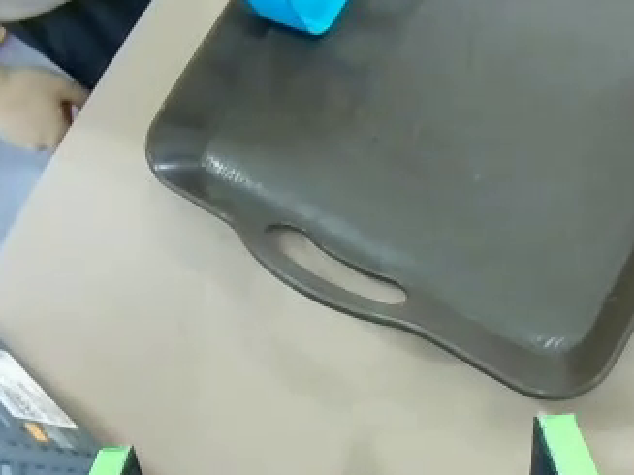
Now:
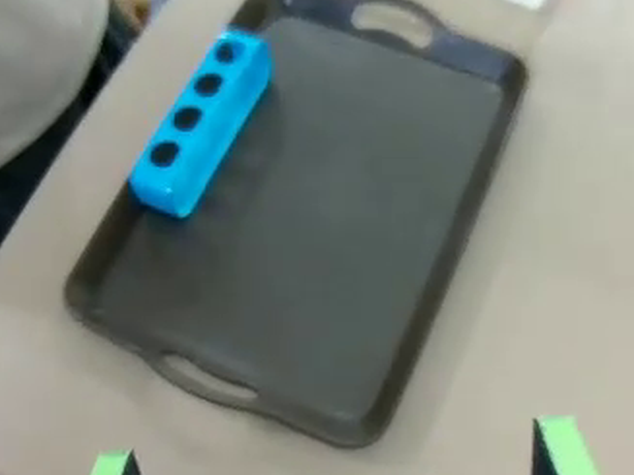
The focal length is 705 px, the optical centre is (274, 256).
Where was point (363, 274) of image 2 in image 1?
[582, 114]
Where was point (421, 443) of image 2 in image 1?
out of view
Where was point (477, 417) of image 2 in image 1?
out of view
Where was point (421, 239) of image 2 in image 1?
out of view
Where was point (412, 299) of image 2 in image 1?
out of view
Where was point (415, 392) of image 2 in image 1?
out of view
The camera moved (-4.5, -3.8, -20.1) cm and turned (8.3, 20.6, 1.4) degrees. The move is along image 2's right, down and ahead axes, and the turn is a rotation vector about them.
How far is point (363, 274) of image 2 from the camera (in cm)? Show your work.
In image 1: (582, 114)
Lens distortion: too large to triangulate
Estimated depth ~ 57.4 cm
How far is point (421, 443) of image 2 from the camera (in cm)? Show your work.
In image 1: out of view, so can't triangulate
Estimated depth ~ 52.1 cm
